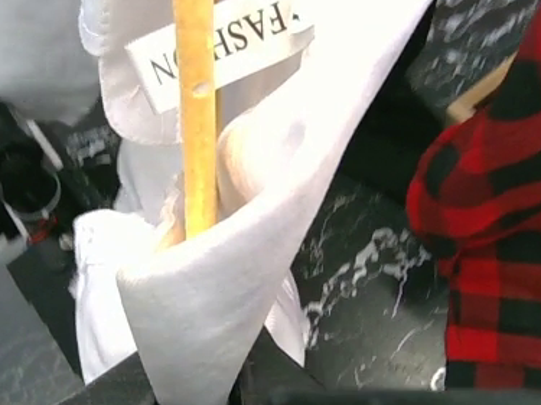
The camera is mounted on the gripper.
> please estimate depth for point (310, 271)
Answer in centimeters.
57.4 centimeters or so.
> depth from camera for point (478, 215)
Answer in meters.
The depth is 0.401 meters.
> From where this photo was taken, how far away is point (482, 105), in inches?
22.6 inches.
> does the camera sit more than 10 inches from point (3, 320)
Yes
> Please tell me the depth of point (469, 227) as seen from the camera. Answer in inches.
Roughly 16.1 inches from the viewpoint.
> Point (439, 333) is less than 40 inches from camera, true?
Yes
